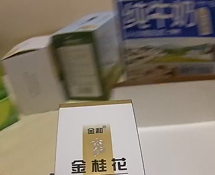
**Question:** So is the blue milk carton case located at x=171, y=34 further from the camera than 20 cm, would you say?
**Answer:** Yes

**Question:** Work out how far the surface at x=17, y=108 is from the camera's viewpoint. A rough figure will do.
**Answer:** Somewhere near 62 cm.

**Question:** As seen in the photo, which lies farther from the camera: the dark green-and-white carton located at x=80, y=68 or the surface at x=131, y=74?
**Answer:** That's the dark green-and-white carton located at x=80, y=68.

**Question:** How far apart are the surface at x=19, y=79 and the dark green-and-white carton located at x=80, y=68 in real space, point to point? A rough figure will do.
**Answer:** Close to 17 cm.

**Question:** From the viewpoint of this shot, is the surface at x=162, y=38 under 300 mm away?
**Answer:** No

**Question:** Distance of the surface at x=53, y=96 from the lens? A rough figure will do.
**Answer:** 60 cm from the camera.

